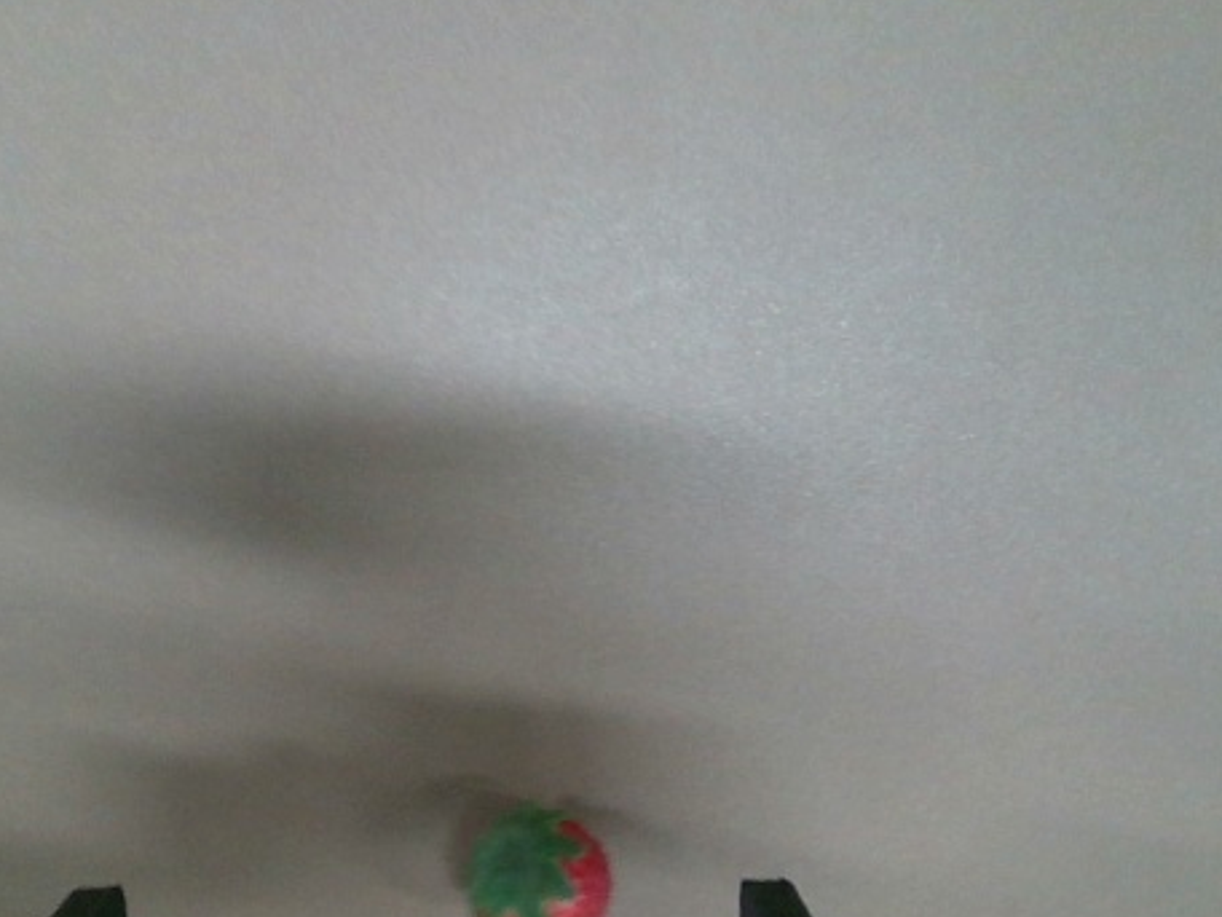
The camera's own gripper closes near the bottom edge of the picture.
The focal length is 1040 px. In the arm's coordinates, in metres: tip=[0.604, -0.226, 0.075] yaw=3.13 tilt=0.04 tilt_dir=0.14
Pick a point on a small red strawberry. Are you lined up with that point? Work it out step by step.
Small red strawberry: pixel (537, 867)
Spot straight below the gripper: (467, 741)
Offset right in the picture ≈ 0.016 m
Offset up in the picture ≈ -0.020 m
Picture right, in the arm's axes = (cos(yaw), sin(yaw)) = (cos(3.13), sin(3.13)) = (-1.000, 0.012)
Picture up, in the arm's axes = (-sin(yaw), cos(yaw)) = (-0.012, -1.000)
Move = offset right × picture right + offset up × picture up = 0.016 × (-1.000, 0.012) + (-0.020) × (-0.012, -1.000) = (-0.016, 0.020) m
Goal = tip + move = (0.604, -0.226) + (-0.016, 0.020) = (0.588, -0.206) m
Length of the move = √((-0.016)² + 0.020²) = 0.026 m
Lined up (within 0.02 m)? 0.026 ≥ 0.02, so no
